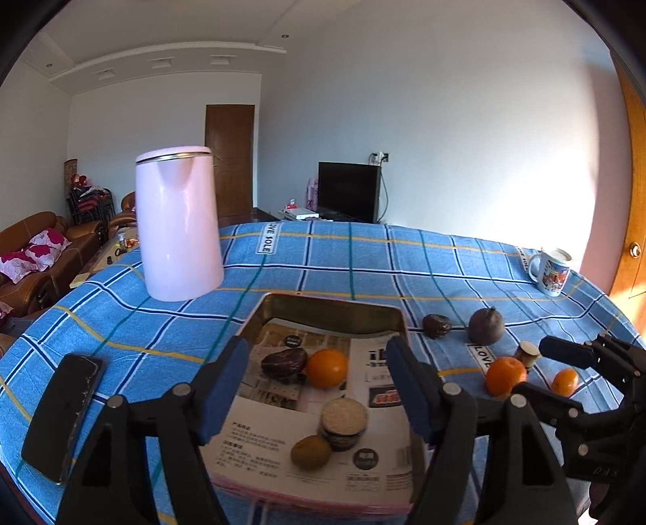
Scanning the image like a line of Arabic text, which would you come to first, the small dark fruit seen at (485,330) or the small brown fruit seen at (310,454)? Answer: the small dark fruit
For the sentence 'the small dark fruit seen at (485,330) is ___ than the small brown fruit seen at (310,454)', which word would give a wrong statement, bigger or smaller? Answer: smaller
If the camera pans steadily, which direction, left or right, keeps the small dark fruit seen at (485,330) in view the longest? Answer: right
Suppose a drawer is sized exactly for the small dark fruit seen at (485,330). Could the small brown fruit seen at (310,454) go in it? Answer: yes
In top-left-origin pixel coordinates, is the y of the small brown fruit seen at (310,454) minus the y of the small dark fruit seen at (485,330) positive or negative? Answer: positive
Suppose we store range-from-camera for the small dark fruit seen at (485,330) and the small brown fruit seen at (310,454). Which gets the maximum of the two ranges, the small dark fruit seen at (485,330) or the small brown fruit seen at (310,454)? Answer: the small dark fruit
